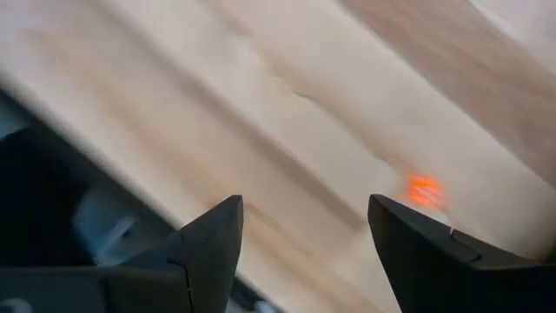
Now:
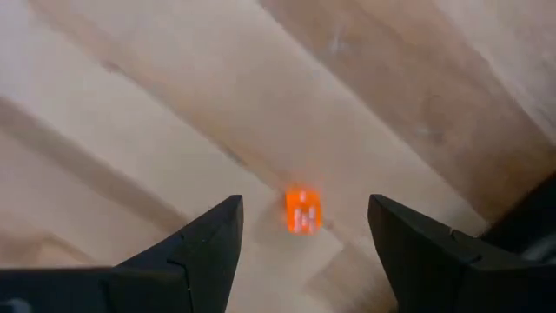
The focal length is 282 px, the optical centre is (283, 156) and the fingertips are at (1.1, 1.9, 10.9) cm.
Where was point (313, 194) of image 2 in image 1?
[432, 181]
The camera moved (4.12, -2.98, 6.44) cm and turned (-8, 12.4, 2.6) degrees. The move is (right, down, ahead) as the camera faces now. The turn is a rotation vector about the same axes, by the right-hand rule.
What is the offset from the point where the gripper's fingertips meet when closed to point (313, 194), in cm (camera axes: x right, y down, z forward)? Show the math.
Match in image 1: (432, 181)
Lens distortion: small
Without the rotation = (432, 181) rotated by (8, -12.4, -2.6) degrees = (361, 136)
Parallax in y = 136 - 194 = -58 px
Pixels from centre = 136 - 156 = -20 px
Depth = (focal length * move down - pixels from centre * move ahead) / parallax = (282 * (-2.98) - (-20) * 6.44) / (-58) = (-840.36 - (-128.8)) / (-58) = -711.56 / (-58) = 12.3 cm
Right of the camera = (x - centre x) * depth / focal length = (313 - 283) * 12.3 / 282 = 1.3 cm
Down from the camera = (y - centre y) * depth / focal length = (194 - 156) * 12.3 / 282 = 1.7 cm
Offset = (right, down, depth) - fingertips = (1.3, 1.7, 12.3) - (1.1, 1.9, 10.9) = (0.2, -0.2, 1.4) cm
Is that point where the fingertips would close? maybe
